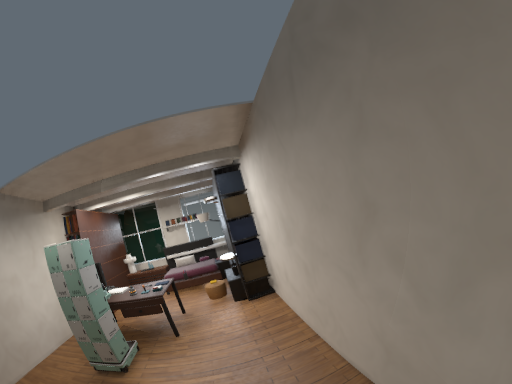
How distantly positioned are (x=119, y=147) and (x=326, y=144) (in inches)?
90.93

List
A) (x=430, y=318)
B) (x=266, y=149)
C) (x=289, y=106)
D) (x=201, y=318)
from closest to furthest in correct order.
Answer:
(x=430, y=318) < (x=289, y=106) < (x=266, y=149) < (x=201, y=318)

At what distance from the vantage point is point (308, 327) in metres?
1.93

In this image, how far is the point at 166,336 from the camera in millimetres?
2227

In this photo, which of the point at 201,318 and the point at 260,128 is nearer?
the point at 260,128

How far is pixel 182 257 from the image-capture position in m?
5.10

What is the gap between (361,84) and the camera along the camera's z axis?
670 mm

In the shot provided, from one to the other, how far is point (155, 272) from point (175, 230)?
1.42 metres

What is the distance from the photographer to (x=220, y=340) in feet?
6.71

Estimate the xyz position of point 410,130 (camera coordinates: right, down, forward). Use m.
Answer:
(0.548, -0.218, 0.524)

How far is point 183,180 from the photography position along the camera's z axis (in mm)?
4113

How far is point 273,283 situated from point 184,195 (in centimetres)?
382.3

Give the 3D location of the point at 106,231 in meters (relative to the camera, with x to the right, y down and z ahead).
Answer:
(-4.003, 1.058, 4.138)

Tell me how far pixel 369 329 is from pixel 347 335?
36.6 cm

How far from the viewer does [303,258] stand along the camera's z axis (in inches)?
68.90

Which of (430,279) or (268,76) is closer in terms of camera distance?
(430,279)

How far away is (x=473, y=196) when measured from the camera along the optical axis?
1.081 feet

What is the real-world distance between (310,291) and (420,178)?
5.225 ft

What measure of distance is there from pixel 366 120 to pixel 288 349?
219.3 cm

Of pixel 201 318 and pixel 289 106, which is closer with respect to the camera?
pixel 289 106

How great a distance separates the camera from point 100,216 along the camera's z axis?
400.7 centimetres

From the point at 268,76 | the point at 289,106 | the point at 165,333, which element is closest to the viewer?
the point at 289,106

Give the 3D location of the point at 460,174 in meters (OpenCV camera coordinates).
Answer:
(0.629, -0.054, 0.368)
